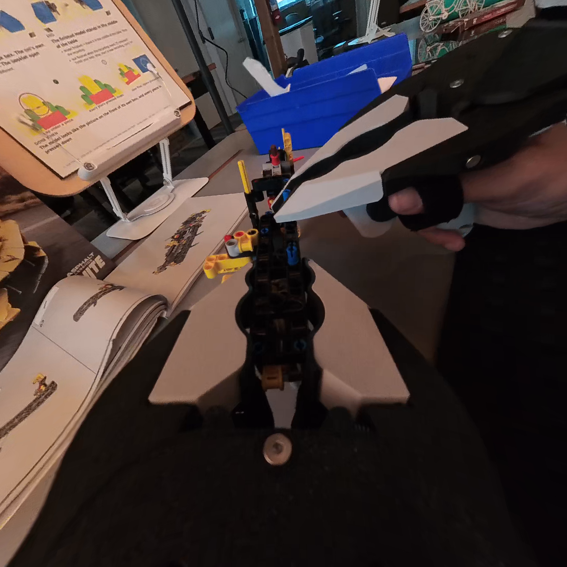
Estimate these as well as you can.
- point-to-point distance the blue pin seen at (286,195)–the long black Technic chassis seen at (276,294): 7.2 centimetres.
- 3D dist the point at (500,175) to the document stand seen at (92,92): 54.4 centimetres.
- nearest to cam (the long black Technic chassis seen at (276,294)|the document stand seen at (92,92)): The long black Technic chassis.
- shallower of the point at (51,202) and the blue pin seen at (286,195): The blue pin seen at (286,195).
